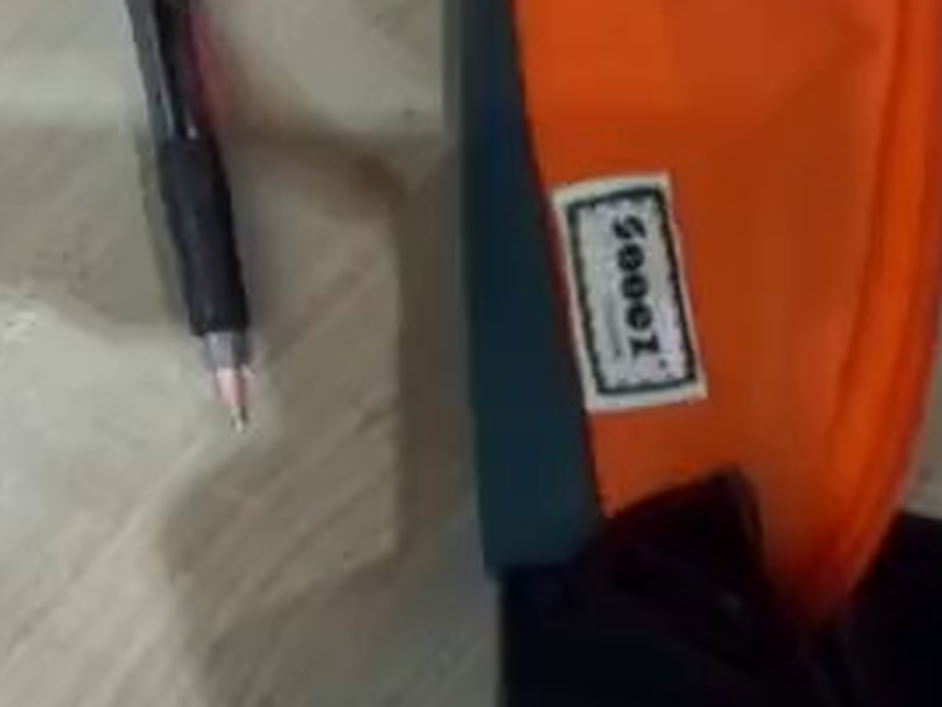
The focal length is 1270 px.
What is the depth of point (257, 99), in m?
0.233
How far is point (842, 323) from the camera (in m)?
0.168
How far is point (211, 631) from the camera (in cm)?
23.4
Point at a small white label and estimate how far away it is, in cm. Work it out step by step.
Position in the image: (611, 211)
Opposite edges: (610, 181), (646, 402)
Apparent size = sqrt((646 - 610)**2 + (402 - 181)**2) = 224 px
True size ~ 3.4 cm
Distance from the camera = focal length * true size / apparent size = 1270 * 3.4 / 224 = 19.3 cm
